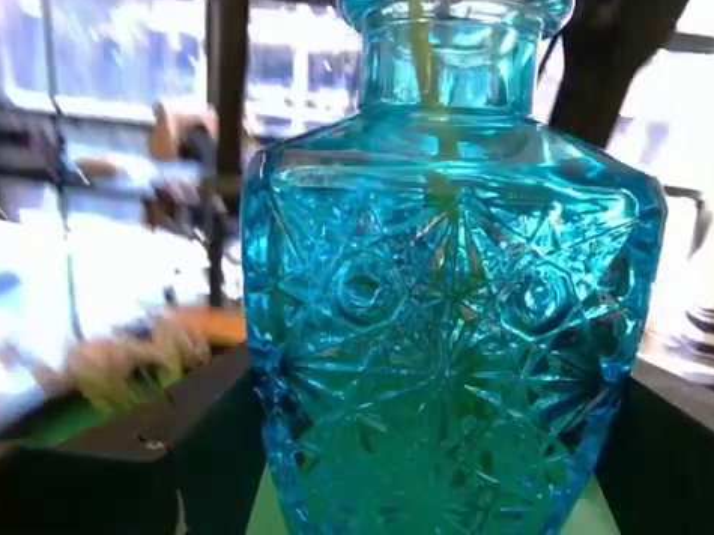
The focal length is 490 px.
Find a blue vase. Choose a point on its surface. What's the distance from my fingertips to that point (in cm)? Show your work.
Where the fingertips would meet: pixel (429, 355), depth ≈ 11.0 cm
Blue vase: pixel (451, 232), depth ≈ 7.4 cm
Ahead = object depth - fingertip depth = 7.4 - 11.0 = -3.6 cm
Right of the fingertips ≈ 0.0 cm
Down from the fingertips ≈ -2.5 cm
Straight-line distance = √(ahead² + right² + down²) = √((-3.6)² + 0.0² + (-2.5)²) = 4.4 cm
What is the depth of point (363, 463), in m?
0.085
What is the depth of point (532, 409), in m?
0.082
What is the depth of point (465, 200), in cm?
7.3
